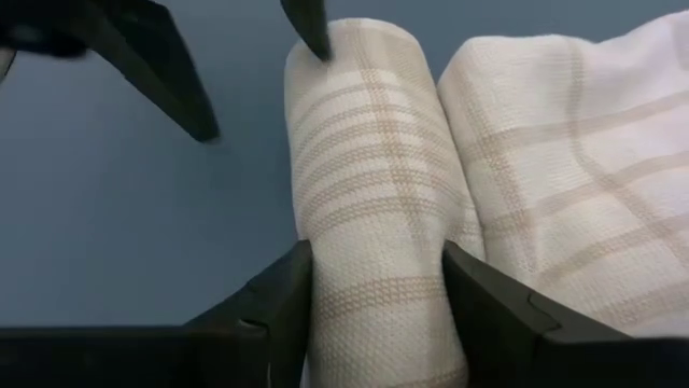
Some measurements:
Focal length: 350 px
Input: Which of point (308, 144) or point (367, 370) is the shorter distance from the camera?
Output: Point (367, 370)
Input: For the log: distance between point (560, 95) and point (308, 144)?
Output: 4.7 inches
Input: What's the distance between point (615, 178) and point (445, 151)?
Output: 3.1 inches
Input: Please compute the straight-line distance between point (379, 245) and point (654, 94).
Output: 6.4 inches
